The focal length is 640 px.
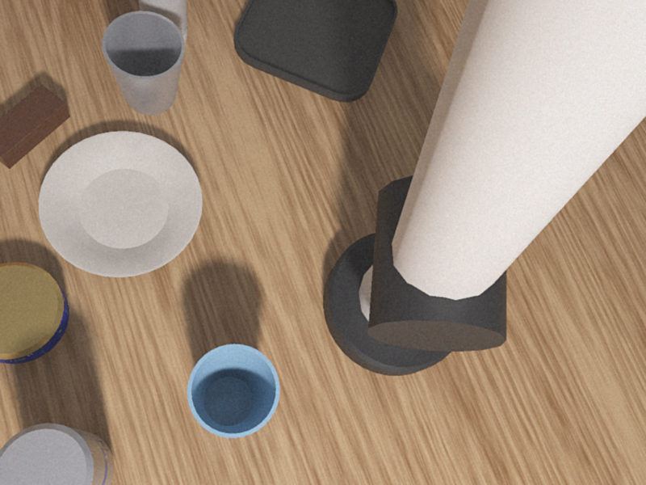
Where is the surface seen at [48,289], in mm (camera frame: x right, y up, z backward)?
(-238, -41, -554)

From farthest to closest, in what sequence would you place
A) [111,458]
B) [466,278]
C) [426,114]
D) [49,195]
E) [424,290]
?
[426,114]
[49,195]
[111,458]
[424,290]
[466,278]

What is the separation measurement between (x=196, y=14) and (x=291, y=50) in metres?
0.113

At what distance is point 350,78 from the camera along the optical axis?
718mm

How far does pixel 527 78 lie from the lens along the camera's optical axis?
217 mm

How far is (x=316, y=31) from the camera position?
73.1cm

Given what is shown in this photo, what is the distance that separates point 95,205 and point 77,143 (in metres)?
0.063

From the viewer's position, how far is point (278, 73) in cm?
69.9

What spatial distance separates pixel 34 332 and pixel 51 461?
0.142 metres

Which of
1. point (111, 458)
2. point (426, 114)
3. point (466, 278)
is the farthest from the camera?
point (426, 114)

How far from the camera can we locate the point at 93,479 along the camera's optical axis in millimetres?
442

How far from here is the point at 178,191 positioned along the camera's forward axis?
0.630 m

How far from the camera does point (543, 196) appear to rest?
28.7cm

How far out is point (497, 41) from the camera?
0.219m

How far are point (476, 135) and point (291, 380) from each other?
391 millimetres

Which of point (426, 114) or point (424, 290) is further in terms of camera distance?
point (426, 114)

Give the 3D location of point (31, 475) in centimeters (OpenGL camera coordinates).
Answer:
(-19.5, -15.6, -42.9)

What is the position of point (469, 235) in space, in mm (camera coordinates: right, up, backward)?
(78, 4, -341)

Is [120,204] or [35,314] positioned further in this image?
[120,204]

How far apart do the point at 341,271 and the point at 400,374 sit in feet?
0.370

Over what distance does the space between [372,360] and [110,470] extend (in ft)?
0.794

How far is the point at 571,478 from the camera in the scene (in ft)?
2.031
